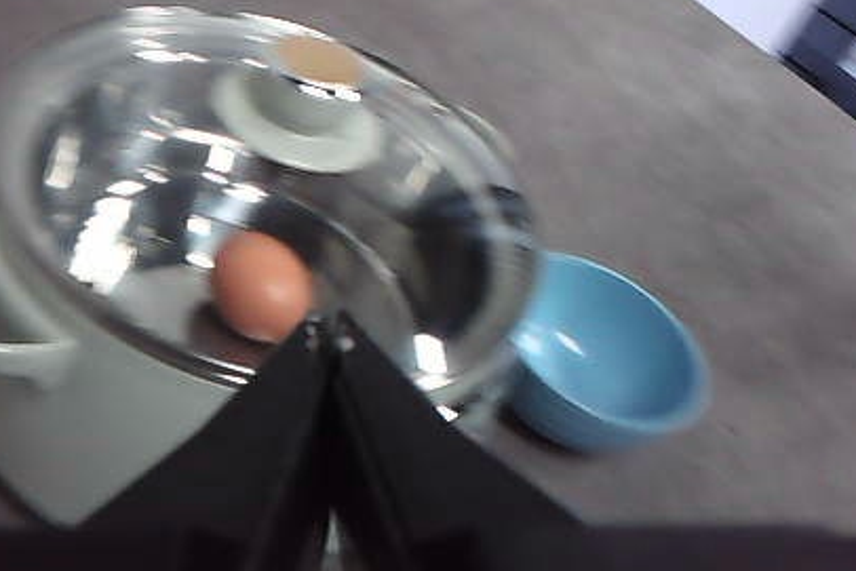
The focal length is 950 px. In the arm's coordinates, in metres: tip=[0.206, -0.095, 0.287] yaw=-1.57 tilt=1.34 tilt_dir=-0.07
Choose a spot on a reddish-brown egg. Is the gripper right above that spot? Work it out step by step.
Reddish-brown egg: pixel (264, 283)
Going straight down, the gripper lands: below the picture
Offset right in the picture ≈ 0.029 m
Offset up in the picture ≈ 0.237 m
Picture right, in the arm's axes = (cos(yaw), sin(yaw)) = (cos(-1.57), sin(-1.57)) = (0.001, -1.000)
Picture up, in the arm's axes = (-sin(yaw), cos(yaw)) = (1.000, 0.001)
Move = offset right × picture right + offset up × picture up = 0.029 × (0.001, -1.000) + 0.237 × (1.000, 0.001) = (0.237, -0.029) m
Goal = tip + move = (0.206, -0.095) + (0.237, -0.029) = (0.443, -0.124) m
Length of the move = √(0.237² + (-0.029)²) = 0.239 m
Lined up (within 0.02 m)? 0.239 ≥ 0.02, so no
